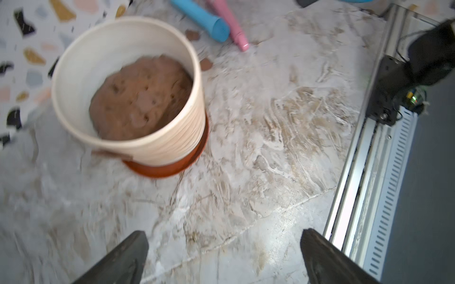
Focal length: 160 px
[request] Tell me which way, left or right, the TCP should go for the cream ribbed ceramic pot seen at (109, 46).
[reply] It's left for the cream ribbed ceramic pot seen at (109, 46).
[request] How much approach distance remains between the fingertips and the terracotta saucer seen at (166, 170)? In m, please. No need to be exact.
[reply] About 0.23 metres along the axis.
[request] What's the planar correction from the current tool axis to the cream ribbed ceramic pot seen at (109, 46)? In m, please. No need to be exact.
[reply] Aligning the claw with the cream ribbed ceramic pot seen at (109, 46) in the tool frame takes 0.19 metres to the left and 0.11 metres up.
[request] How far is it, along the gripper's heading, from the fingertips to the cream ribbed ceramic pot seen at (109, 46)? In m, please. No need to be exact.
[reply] 0.25 metres more.
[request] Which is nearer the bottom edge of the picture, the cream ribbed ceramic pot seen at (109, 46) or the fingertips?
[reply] The fingertips are nearer the bottom of the picture than the cream ribbed ceramic pot seen at (109, 46).
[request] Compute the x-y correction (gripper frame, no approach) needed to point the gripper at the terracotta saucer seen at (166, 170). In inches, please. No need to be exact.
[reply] The in-plane displacement from the gripper axis to the terracotta saucer seen at (166, 170) amounts to 5 inches to the left and 5 inches down.
